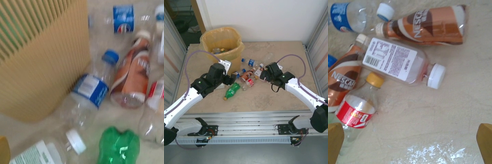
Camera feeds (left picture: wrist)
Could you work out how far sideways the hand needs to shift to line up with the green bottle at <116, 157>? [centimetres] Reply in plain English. The TCP must translate sideways to align with the green bottle at <116, 157>, by 3.7 centimetres to the right.
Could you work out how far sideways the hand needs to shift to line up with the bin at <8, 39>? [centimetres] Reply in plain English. The TCP must translate sideways to align with the bin at <8, 39>, by 7.3 centimetres to the left.
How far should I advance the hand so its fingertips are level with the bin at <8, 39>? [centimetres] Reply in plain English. The fingertips would come level with the bin at <8, 39> after a forward move of 9.4 centimetres.
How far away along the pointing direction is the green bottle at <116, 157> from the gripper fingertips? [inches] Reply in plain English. The green bottle at <116, 157> lies ahead of the gripper tips, along the gripper axis, by 4.7 inches.
